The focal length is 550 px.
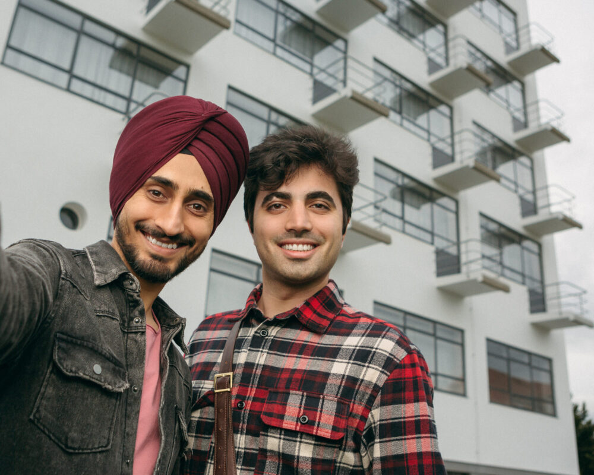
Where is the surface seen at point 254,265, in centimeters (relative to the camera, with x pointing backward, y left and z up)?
(-1122, 86, -56)

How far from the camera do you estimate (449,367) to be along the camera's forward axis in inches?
575

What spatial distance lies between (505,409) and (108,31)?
13.7 meters

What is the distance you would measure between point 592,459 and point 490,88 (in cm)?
1372

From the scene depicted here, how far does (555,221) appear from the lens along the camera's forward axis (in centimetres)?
1823

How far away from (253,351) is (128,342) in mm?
817

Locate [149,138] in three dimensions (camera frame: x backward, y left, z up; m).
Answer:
(-2.03, 0.54, 0.37)

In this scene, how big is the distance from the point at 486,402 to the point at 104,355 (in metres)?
15.1

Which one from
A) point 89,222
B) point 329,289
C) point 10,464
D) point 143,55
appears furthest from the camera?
point 143,55

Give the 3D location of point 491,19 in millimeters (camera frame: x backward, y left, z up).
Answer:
(-20406, -7200, 8079)

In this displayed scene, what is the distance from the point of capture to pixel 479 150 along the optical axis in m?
18.0

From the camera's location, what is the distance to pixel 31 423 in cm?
135

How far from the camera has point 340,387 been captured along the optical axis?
2234mm

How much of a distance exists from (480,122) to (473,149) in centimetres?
144

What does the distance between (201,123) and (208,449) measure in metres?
1.33

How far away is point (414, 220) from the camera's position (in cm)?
1516

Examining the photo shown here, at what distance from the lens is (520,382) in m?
16.6

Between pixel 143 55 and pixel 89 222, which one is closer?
pixel 89 222

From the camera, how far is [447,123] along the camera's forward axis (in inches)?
679

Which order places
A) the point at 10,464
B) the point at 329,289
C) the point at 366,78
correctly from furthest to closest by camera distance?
the point at 366,78 > the point at 329,289 > the point at 10,464

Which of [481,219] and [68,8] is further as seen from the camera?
[481,219]

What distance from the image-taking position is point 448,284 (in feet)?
47.7
